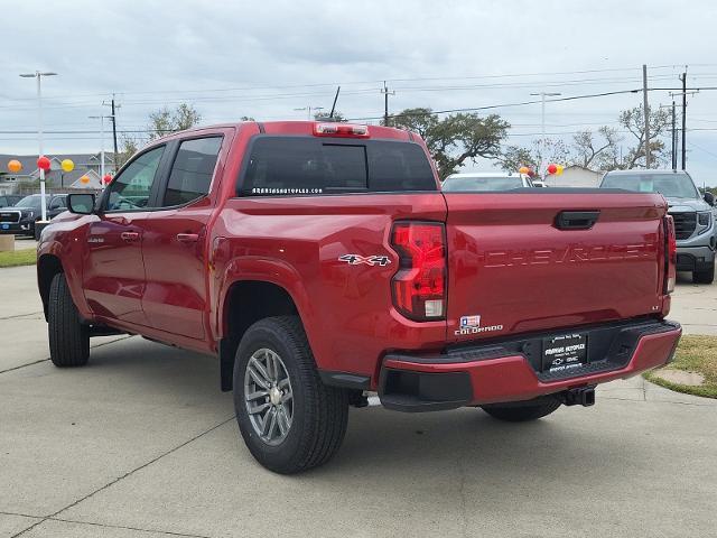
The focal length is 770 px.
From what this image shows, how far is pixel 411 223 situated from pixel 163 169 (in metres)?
2.64

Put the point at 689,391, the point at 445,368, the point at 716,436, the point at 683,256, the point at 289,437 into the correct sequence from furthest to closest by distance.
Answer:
1. the point at 683,256
2. the point at 689,391
3. the point at 716,436
4. the point at 289,437
5. the point at 445,368

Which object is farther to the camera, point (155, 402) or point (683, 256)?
point (683, 256)

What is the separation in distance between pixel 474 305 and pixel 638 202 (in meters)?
1.17

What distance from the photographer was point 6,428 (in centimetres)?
484

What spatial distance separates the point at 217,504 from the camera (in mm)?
3637

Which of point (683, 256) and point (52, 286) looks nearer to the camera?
point (52, 286)

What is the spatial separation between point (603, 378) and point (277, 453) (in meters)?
1.67

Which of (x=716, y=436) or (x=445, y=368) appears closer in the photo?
(x=445, y=368)

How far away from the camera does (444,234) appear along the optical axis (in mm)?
3264

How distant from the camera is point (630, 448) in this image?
177 inches

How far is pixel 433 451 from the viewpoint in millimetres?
4461

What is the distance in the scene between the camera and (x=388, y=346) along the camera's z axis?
3.31 m

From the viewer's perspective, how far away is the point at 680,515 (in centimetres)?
353

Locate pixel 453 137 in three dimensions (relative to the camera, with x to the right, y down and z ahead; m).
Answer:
(8.70, -12.10, 70.50)

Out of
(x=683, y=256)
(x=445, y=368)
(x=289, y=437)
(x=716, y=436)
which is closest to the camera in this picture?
(x=445, y=368)

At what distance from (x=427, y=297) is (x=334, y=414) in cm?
91

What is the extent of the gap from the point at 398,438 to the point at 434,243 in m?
1.84

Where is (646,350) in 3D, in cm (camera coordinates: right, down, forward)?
(145, 41, 386)

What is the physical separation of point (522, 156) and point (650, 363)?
69605 mm

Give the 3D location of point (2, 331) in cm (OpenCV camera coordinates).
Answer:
(-392, 69, 845)

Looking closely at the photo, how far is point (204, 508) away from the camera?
3596mm

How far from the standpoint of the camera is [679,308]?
384 inches
